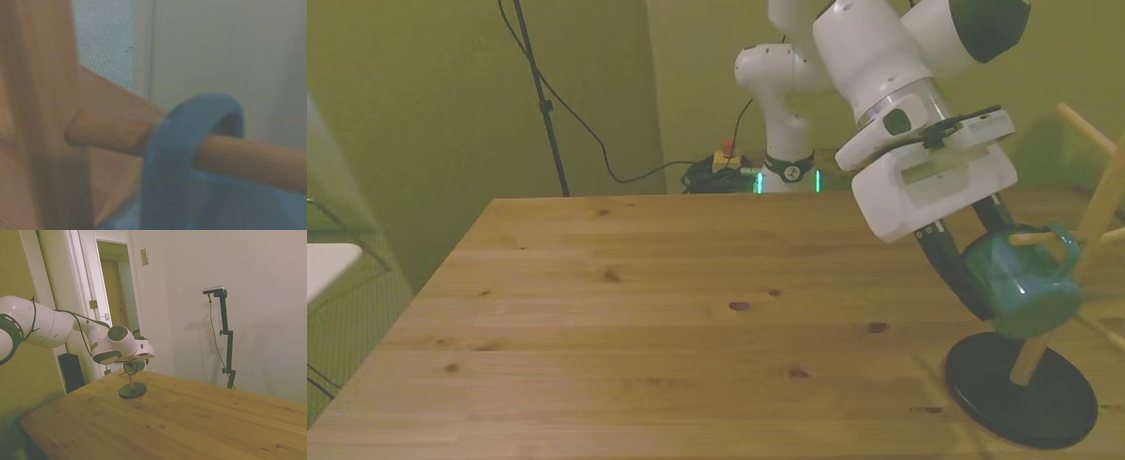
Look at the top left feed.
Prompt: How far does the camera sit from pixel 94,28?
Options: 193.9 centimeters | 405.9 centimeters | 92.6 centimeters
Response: 193.9 centimeters

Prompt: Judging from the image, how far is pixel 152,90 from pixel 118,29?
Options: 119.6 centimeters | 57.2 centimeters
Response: 119.6 centimeters

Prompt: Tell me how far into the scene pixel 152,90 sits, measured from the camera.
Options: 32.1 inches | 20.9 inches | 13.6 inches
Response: 32.1 inches

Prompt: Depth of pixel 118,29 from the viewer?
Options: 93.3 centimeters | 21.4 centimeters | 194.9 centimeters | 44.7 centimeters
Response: 194.9 centimeters

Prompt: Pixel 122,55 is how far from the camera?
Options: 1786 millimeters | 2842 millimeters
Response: 1786 millimeters

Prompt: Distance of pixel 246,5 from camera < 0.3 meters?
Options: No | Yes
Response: No

